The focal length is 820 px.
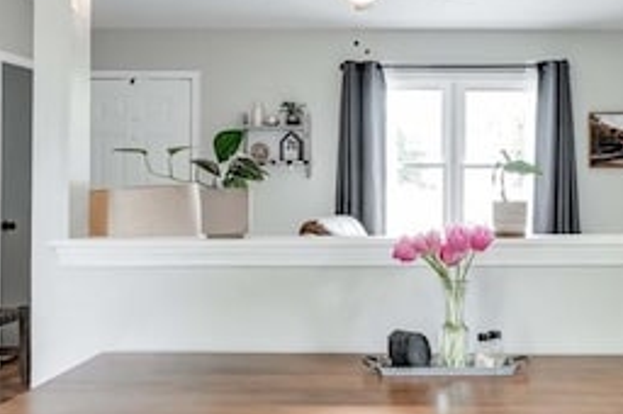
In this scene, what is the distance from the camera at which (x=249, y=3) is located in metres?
6.11

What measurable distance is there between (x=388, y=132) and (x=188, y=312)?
4.47 metres

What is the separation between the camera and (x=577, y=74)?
622 cm

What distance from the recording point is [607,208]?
20.3 ft

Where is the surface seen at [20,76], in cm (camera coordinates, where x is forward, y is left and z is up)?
(667, 216, 99)

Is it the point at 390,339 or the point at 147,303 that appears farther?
the point at 147,303

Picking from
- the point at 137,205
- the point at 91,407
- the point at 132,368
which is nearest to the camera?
the point at 91,407

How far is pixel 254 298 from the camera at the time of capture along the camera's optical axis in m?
2.31

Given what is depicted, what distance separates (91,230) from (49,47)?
0.53m

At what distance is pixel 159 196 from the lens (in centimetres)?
246

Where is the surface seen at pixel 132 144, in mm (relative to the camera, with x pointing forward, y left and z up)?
(6802, 1371, 495)

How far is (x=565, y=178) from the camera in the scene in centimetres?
613

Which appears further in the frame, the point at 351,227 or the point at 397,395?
the point at 351,227

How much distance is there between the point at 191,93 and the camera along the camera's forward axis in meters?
6.80

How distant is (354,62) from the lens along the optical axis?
650 cm

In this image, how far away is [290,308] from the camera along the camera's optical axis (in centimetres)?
229

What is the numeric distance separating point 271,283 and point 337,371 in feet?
1.31

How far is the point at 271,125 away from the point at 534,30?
2.21 m

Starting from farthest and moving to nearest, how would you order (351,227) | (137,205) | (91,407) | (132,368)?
(351,227), (137,205), (132,368), (91,407)

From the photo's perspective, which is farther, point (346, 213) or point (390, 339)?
point (346, 213)

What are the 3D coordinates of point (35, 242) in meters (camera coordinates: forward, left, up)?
(2.38, 0.73, -0.09)

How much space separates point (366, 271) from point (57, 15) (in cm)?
111

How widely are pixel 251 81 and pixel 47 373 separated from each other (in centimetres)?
457
